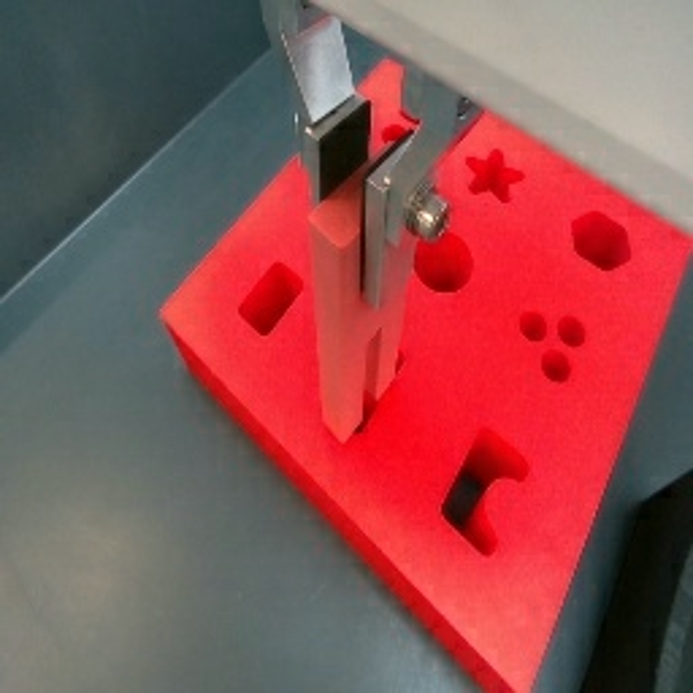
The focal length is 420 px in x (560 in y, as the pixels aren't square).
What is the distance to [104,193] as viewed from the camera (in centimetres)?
34.6

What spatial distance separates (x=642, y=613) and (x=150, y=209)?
0.370 meters

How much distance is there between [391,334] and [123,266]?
0.774 feet

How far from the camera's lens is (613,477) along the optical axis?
242mm

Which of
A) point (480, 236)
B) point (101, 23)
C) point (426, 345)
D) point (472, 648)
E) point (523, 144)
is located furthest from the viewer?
point (101, 23)

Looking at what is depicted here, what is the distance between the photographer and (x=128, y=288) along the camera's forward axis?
31.3 cm

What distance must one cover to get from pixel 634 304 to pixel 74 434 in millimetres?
338

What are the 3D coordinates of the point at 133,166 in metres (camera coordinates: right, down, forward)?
(-0.174, -0.115, 0.357)

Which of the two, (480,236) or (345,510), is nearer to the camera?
(345,510)

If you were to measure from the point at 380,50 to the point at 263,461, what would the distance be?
326mm

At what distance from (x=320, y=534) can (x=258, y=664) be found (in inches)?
2.25

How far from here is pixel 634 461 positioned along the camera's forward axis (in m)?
0.245

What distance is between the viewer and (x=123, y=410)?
0.273 m

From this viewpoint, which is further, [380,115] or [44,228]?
[44,228]

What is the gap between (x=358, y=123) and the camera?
131 mm

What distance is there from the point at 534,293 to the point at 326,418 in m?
0.129

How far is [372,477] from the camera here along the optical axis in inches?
7.80

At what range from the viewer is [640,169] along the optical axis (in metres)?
0.060

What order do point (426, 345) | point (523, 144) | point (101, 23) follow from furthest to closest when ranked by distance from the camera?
point (101, 23) > point (523, 144) > point (426, 345)

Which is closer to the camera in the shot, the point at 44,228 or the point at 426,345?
the point at 426,345

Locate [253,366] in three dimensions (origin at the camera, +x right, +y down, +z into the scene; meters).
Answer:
(-0.045, 0.008, 0.224)

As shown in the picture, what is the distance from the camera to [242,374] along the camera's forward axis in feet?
0.729

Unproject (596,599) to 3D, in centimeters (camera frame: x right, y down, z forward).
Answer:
(13.4, 9.9, 21.8)
